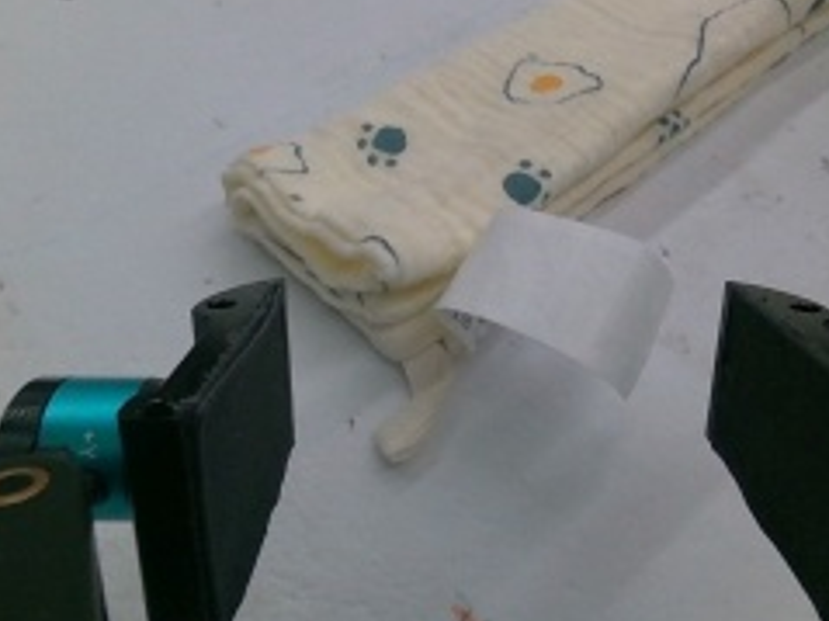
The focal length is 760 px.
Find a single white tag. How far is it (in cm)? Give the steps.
Location: (556, 293)
Opposite edges: (479, 242), (657, 329)
Apparent size = √((657 − 479)² + (329 − 242)²) = 198 px
True size ≈ 4.3 cm
Distance = focal length × true size / apparent size = 760 × 4.3 / 198 = 16.5 cm
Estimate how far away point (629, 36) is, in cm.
24.6
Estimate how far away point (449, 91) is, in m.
0.228
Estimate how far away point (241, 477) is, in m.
0.083
